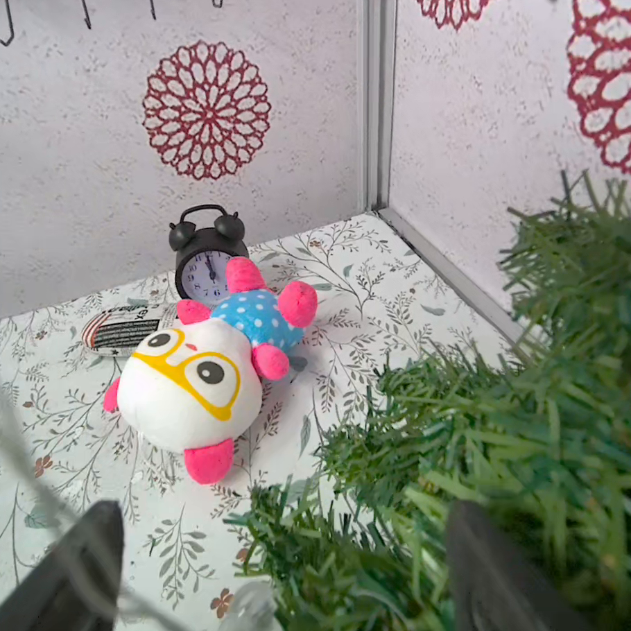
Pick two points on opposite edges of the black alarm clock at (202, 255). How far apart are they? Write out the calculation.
Physical size ≈ 7.9 cm
Edges: (177, 259), (247, 250)
Size in the image = √((247 − 177)² + (259 − 250)²) = 71 px
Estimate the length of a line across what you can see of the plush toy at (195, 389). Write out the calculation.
Physical size ≈ 18.0 cm
Edges: (157, 445), (266, 287)
Size in the image = √((266 − 157)² + (445 − 287)²) = 192 px
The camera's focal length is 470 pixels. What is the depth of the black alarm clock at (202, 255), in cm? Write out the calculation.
Depth = focal length × physical size / size in the image = 470 × 7.9 / 71 = 52.3 cm
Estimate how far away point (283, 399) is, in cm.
44.8
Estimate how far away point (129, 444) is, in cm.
42.7
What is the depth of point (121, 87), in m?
0.57
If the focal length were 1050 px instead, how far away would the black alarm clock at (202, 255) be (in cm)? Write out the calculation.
Depth = focal length × physical size / size in the image = 1050 × 7.9 / 71 = 116.8 cm
